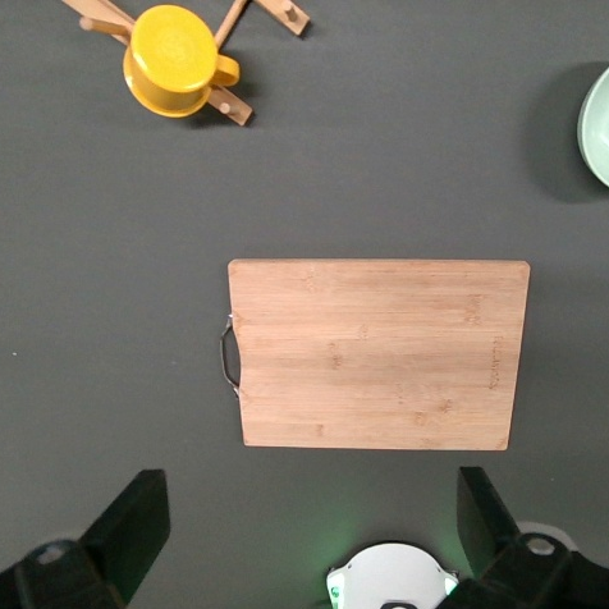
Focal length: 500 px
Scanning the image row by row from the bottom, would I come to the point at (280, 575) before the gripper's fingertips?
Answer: Yes.
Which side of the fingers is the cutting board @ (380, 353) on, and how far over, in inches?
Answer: 2.0 inches right, roughly.
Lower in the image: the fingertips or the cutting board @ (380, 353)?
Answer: In the image, the fingertips appear lower than the cutting board @ (380, 353).
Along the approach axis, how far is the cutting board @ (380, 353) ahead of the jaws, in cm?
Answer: 41.3 centimetres.
